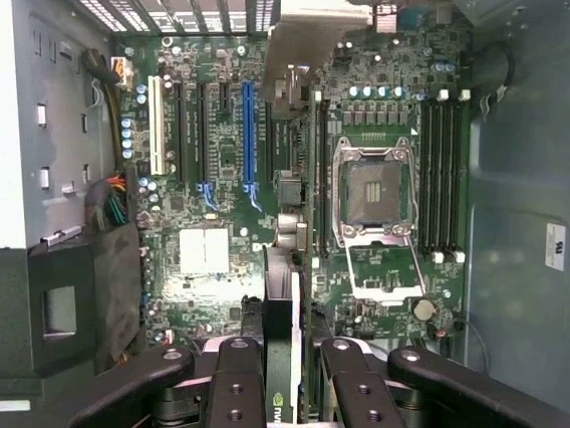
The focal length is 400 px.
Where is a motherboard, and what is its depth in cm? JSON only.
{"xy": [375, 156], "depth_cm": 36.5}
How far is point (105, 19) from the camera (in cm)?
30.7
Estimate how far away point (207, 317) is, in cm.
37.6
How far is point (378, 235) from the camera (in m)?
0.367
